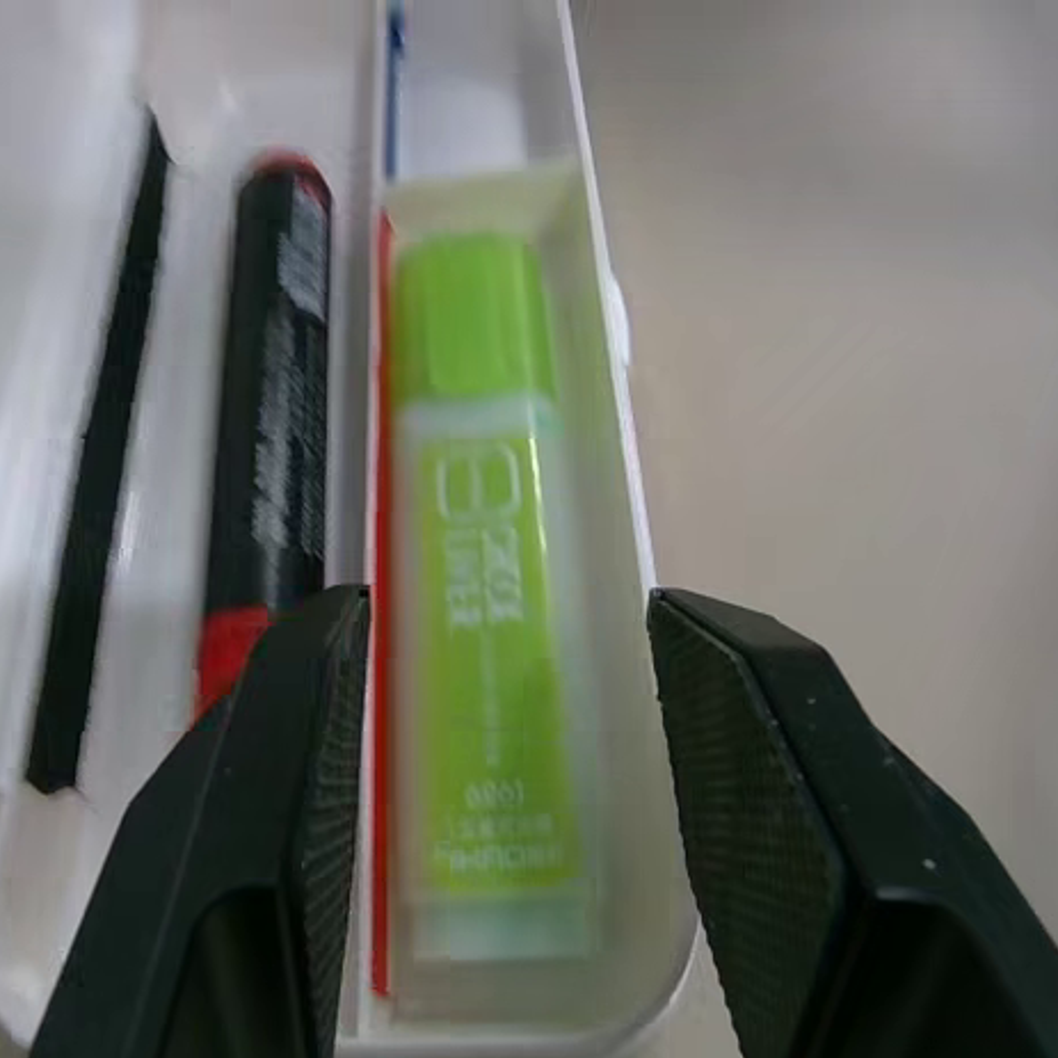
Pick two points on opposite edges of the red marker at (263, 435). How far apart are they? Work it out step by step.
Real size ≈ 1.6 cm
Endpoints: (219, 432), (326, 441)
Apparent size = sqrt((326 - 219)^2 + (441 - 432)^2) = 107 px
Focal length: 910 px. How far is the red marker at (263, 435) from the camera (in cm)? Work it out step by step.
Distance = focal length * real size / apparent size = 910 * 1.6 / 107 = 13.6 cm
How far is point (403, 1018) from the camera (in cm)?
10.7
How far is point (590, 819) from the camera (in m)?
0.105
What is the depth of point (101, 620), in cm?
13.0
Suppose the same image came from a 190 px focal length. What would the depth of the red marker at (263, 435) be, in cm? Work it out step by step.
Distance = focal length * real size / apparent size = 190 * 1.6 / 107 = 2.8 cm
